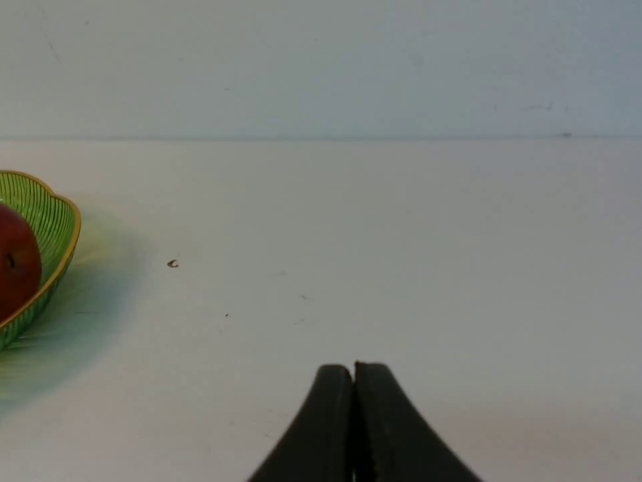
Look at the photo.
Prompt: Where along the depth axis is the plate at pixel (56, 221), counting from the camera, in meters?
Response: 0.410

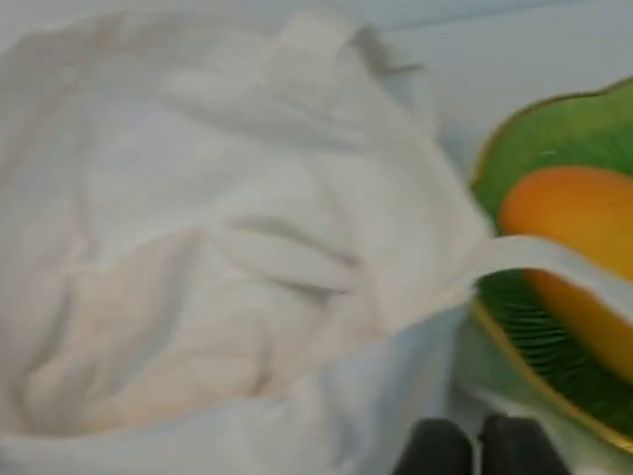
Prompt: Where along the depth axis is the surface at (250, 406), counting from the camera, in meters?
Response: 0.259

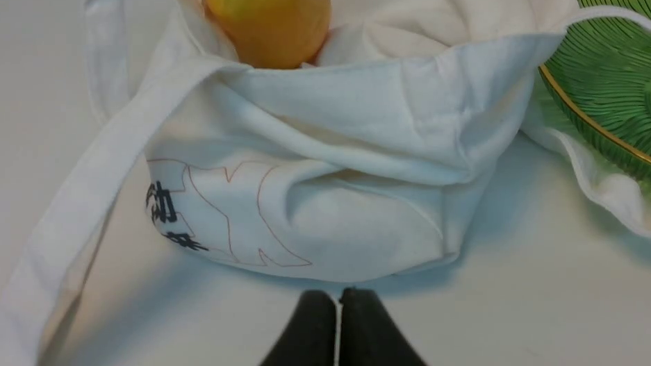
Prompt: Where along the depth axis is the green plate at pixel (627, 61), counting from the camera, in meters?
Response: 0.373

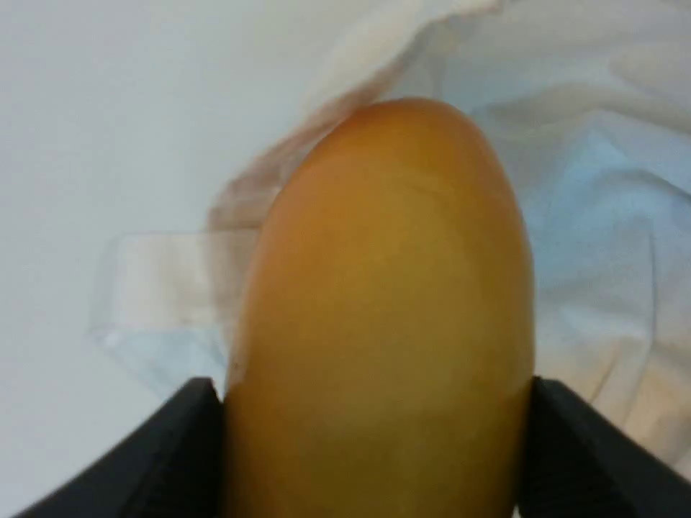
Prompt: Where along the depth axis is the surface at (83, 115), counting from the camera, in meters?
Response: 0.280

